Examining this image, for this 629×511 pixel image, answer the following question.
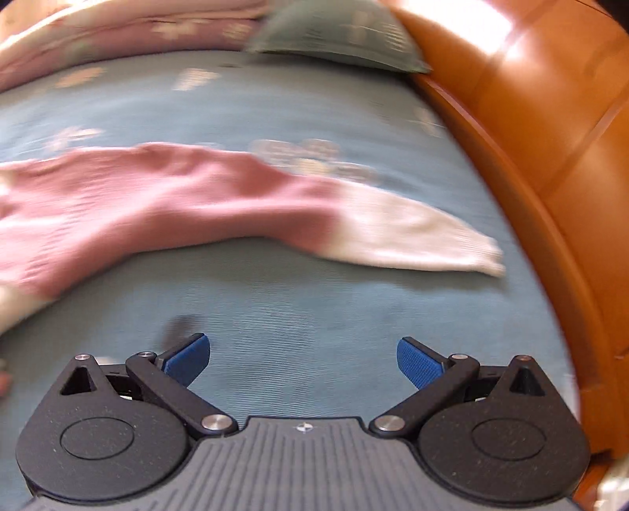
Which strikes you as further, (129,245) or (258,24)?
(258,24)

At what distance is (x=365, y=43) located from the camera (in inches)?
21.19

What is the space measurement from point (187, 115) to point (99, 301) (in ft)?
1.025

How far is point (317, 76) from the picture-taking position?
1.747 ft

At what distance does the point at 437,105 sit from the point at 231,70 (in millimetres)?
456

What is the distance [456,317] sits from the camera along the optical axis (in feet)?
0.810

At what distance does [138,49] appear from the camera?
54.8 centimetres

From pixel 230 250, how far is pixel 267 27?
63.8 centimetres

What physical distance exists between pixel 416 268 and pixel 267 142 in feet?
0.816

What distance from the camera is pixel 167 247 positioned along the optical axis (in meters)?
0.238

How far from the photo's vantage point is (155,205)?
0.233 m

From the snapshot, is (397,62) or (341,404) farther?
(397,62)

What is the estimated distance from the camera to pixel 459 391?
0.228 ft

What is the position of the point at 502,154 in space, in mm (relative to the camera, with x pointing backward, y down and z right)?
(-379, -194, 331)

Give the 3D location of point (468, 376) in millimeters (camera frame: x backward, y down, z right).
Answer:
(-73, 32, 49)

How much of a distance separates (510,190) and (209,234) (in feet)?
1.440

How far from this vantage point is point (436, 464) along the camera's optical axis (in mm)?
41

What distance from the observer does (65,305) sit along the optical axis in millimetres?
193

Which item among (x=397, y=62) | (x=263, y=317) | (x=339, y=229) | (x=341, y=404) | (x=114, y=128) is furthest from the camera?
(x=397, y=62)

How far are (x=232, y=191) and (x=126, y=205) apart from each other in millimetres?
107

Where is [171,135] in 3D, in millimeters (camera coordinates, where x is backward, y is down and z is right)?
(-342, -185, -183)

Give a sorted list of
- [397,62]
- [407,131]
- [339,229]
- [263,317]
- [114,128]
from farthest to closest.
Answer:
[397,62]
[407,131]
[114,128]
[339,229]
[263,317]

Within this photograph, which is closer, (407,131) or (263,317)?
(263,317)
